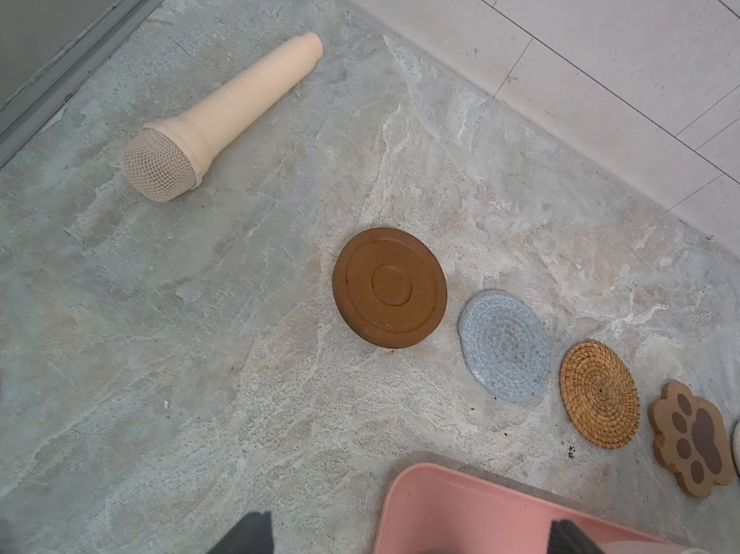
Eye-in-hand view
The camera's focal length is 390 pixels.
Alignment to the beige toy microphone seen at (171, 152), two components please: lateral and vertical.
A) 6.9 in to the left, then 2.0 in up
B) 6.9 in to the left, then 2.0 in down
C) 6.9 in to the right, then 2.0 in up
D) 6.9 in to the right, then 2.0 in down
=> A
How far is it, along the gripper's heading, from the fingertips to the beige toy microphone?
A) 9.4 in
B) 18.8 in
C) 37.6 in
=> A
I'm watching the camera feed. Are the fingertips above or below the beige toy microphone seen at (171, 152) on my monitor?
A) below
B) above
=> A
